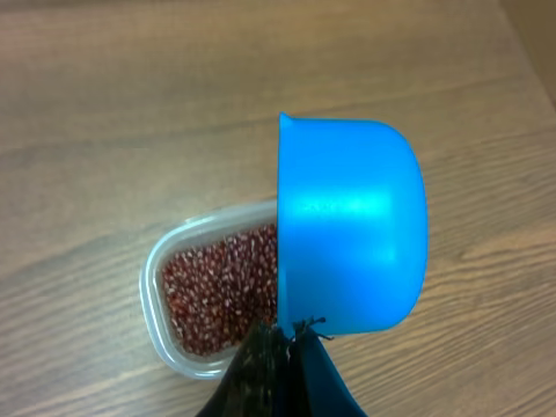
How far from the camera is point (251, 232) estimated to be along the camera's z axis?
1.069 ft

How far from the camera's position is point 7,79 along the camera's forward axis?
36.4 cm

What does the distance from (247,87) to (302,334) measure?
373 millimetres

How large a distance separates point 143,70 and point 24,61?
108 millimetres

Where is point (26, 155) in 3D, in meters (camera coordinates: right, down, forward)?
(-0.228, -0.048, 0.347)

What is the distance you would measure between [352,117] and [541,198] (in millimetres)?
266

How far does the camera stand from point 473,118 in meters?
0.476

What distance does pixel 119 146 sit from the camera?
0.368 metres

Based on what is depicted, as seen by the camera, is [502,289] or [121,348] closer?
[121,348]

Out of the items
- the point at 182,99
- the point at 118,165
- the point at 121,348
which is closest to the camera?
the point at 121,348

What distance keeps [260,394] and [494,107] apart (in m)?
0.546

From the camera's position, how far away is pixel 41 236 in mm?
331

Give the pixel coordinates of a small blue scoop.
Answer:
(352, 226)

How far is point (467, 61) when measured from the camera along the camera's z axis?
503 mm

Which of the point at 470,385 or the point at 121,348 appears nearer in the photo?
the point at 121,348

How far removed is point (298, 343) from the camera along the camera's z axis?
79mm

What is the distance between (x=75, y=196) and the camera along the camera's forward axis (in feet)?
1.137

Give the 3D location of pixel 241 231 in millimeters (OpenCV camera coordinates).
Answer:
(-31, 19, 323)
